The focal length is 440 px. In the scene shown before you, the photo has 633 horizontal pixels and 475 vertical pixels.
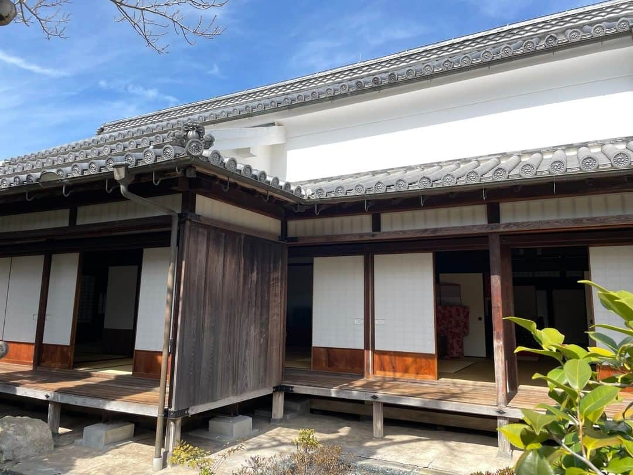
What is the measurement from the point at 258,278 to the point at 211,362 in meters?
1.45

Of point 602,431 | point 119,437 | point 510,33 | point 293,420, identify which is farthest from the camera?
point 510,33

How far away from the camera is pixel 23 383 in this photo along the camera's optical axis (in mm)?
6445

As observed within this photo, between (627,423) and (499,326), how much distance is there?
443cm

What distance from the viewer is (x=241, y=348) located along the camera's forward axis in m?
6.13

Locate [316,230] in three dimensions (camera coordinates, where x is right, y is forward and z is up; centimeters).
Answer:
(0, 730, 12)

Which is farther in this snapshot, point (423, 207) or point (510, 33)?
point (510, 33)

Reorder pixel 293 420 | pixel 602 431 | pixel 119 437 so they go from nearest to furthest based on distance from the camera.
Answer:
1. pixel 602 431
2. pixel 119 437
3. pixel 293 420

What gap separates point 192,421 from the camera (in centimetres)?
623

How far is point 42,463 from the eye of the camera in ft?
16.3

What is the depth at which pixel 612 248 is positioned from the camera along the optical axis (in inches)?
224

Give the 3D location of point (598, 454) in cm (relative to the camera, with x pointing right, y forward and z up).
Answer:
(92, 143, -71)

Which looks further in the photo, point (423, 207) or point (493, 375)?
point (493, 375)

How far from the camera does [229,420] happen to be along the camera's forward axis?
19.7 feet

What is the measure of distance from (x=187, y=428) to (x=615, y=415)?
225 inches

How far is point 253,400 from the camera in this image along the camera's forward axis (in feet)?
23.1

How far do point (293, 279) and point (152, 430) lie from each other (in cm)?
604

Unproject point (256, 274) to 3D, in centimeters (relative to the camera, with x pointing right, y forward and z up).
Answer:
(-90, 653, -55)

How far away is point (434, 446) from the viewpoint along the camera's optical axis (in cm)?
562

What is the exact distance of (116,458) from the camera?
5145mm

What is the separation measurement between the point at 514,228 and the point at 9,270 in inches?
342

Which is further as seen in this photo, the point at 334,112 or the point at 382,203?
the point at 334,112

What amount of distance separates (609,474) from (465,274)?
9557 mm
